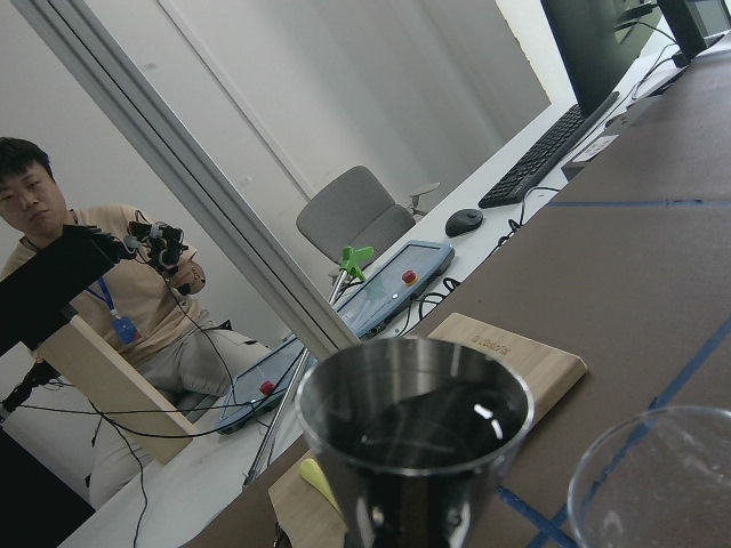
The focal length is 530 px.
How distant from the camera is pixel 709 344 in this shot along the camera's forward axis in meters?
0.436

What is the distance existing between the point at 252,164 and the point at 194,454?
1.669 metres

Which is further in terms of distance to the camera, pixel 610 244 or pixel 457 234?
pixel 457 234

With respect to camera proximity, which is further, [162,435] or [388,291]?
[162,435]

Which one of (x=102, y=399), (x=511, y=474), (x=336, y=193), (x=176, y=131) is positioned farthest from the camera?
(x=336, y=193)

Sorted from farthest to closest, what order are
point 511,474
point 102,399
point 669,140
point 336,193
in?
1. point 336,193
2. point 102,399
3. point 669,140
4. point 511,474

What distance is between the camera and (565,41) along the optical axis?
0.890 metres

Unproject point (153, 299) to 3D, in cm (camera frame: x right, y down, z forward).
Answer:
(-67.1, 7.2, 167.8)

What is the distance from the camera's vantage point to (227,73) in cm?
249.9

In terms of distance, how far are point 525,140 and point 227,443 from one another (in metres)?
1.137

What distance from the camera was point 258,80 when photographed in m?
2.556

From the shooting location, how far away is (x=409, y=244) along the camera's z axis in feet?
4.349

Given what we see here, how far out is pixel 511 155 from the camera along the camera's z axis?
150.7cm

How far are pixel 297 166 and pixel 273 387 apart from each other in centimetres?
172.8

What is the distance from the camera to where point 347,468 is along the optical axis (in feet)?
0.720

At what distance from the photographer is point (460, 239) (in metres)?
1.237

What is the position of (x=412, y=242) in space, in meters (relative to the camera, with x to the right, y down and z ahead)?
(0.117, -0.086, 1.323)

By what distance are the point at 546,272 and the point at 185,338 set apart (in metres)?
1.284

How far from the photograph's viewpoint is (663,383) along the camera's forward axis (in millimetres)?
434

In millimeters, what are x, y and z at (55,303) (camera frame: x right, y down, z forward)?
(-676, 57, 1154)

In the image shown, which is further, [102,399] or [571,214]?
[102,399]

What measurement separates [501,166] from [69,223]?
4.276 ft

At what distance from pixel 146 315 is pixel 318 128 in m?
1.413
